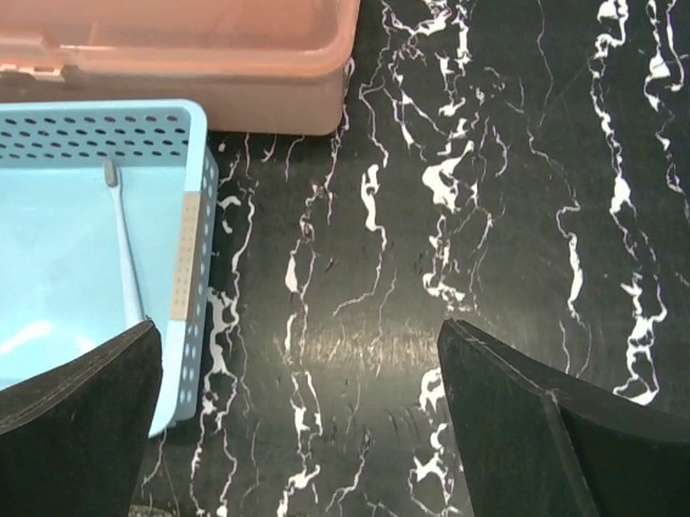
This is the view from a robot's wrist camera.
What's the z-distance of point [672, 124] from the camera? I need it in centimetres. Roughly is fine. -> 40 centimetres.
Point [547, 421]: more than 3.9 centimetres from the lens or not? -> Yep.
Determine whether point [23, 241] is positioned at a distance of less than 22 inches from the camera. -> Yep.
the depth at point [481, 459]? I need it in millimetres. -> 118 millimetres.
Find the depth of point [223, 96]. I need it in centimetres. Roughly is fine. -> 35 centimetres.
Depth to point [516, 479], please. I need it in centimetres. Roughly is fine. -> 10 centimetres.
